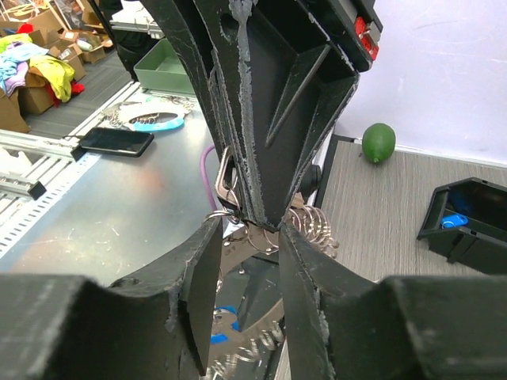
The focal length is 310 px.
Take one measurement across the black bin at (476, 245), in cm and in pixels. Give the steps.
Actual span ≈ 13.1 cm
Edge pixels: (460, 262), (484, 181)
Span in the image = √((484 − 460)² + (262 − 181)²) = 84 px
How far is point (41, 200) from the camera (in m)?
0.59
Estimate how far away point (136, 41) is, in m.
1.34
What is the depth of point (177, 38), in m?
0.13
